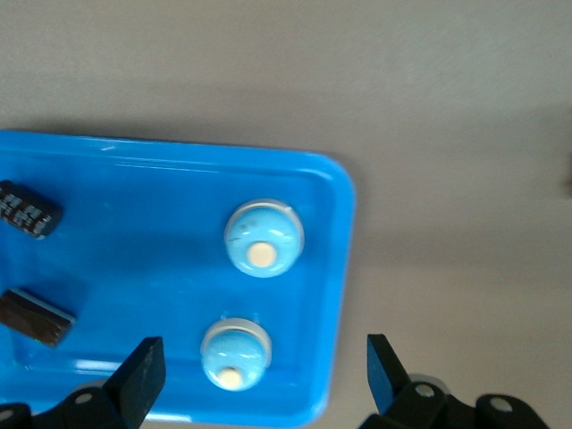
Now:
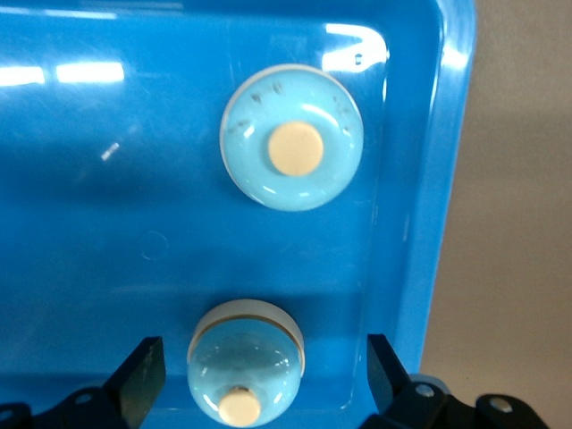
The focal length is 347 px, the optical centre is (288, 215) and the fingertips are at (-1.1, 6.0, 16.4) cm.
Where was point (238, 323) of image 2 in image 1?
[230, 332]
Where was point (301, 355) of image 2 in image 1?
[266, 351]
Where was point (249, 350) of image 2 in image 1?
[236, 347]
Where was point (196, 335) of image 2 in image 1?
[206, 337]
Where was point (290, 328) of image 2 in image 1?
[261, 335]
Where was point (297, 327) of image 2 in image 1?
[266, 334]
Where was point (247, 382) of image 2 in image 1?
[234, 365]
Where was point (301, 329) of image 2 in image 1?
[268, 335]
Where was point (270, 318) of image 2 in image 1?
[248, 330]
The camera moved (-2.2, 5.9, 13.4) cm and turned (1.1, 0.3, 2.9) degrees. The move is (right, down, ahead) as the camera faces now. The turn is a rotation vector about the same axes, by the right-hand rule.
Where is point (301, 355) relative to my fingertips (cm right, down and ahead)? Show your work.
In image 1: (266, 351)
Lens distortion: small
Without the rotation = (266, 351) rotated by (-1.1, -0.3, -2.9) degrees = (271, 360)
Parallax in x = 271 - 301 = -30 px
Pixels from centre = 271 - 288 = -17 px
Depth = (focal length * move right - pixels from centre * move ahead) / parallax = (347 * (-2.2) - (-17) * 13.4) / (-30) = (-763.4 - (-227.8)) / (-30) = -535.6 / (-30) = 17.9 cm
Right of the camera = (x - centre x) * depth / focal length = (301 - 288) * 17.9 / 347 = 0.7 cm
Down from the camera = (y - centre y) * depth / focal length = (355 - 215) * 17.9 / 347 = 7.2 cm
From the fingertips = (right, down, depth) - fingertips = (0.7, 7.2, 17.9) - (-1.1, 6.0, 16.4) = (1.8, 1.2, 1.5) cm
If I closed now, would that point be between the fingertips? maybe
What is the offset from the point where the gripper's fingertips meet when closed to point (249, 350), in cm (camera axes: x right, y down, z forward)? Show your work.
In image 1: (236, 347)
Lens distortion: small
Without the rotation = (236, 347) rotated by (-1.1, -0.3, -2.9) degrees = (241, 357)
Parallax in x = 241 - 249 = -8 px, too small to triangulate
Estimated depth ≈ 16.4 cm
Right of the camera = (x - centre x) * depth / focal length = (249 - 288) * 16.4 / 347 = -1.8 cm
Down from the camera = (y - centre y) * depth / focal length = (350 - 215) * 16.4 / 347 = 6.4 cm
From the fingertips = (right, down, depth) - fingertips = (-1.8, 6.4, 16.4) - (-1.1, 6.0, 16.4) = (-0.7, 0.4, 0.0) cm
If I closed now, would that point be between the fingertips? yes
